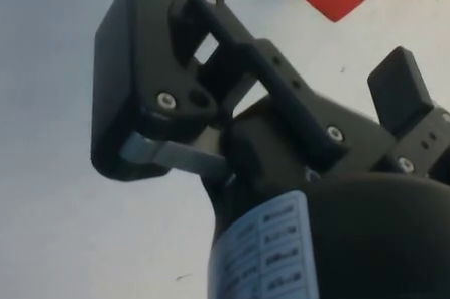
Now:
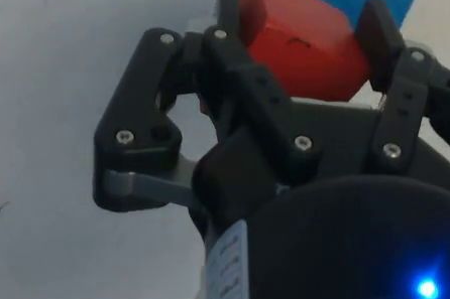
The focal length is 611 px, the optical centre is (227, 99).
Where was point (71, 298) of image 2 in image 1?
out of view
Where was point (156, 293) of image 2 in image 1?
out of view
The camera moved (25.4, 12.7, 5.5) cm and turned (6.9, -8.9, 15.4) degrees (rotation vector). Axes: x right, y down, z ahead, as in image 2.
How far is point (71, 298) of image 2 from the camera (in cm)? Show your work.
Same point in image 1: out of view, so can't triangulate
Estimated depth ≈ 50.2 cm
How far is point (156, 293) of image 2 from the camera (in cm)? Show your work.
Same point in image 1: out of view, so can't triangulate
Estimated depth ≈ 50.8 cm
